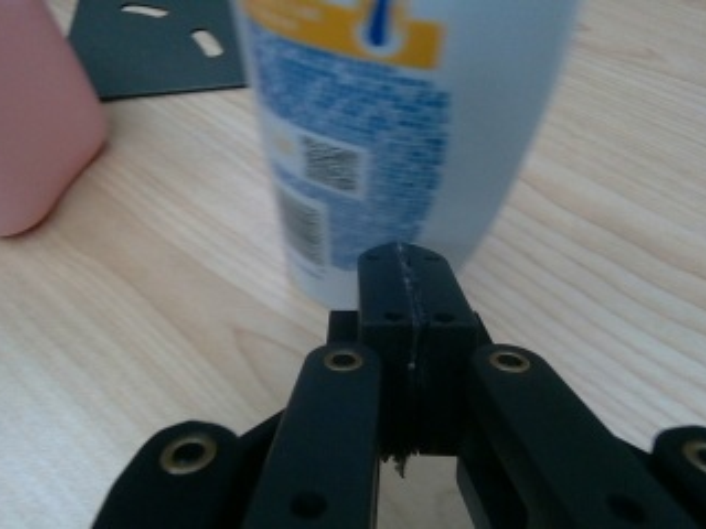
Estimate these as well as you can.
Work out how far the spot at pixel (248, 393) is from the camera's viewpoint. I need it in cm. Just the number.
14.3
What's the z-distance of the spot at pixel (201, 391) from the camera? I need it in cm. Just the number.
14.4
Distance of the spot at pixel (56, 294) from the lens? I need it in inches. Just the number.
6.3
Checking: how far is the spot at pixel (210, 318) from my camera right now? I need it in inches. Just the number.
6.1
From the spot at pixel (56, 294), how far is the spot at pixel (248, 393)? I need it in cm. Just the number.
7.6
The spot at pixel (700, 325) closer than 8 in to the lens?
Yes.
